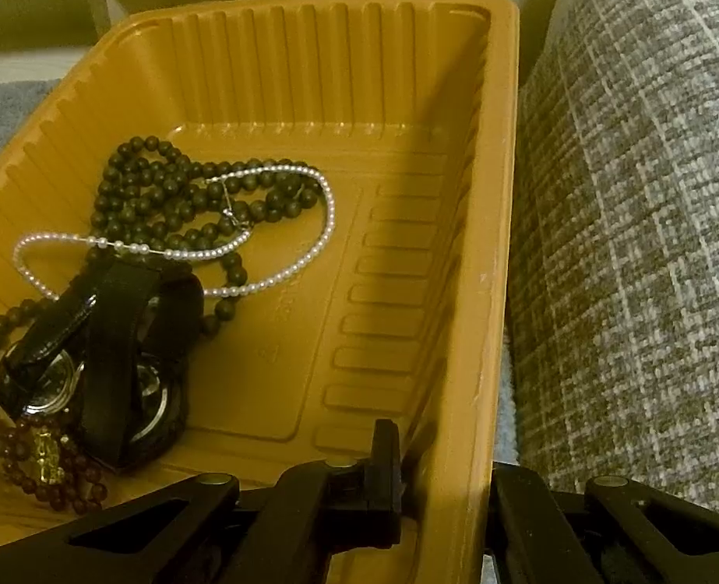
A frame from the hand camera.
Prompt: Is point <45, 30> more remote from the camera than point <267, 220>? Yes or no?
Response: Yes

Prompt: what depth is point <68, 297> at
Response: Around 187 mm

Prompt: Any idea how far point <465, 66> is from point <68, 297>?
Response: Around 192 mm

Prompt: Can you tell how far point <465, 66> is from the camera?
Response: Around 247 mm

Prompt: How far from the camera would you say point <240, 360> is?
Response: Around 206 mm

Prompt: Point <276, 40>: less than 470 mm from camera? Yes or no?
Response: Yes

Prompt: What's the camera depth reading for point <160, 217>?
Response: Around 248 mm

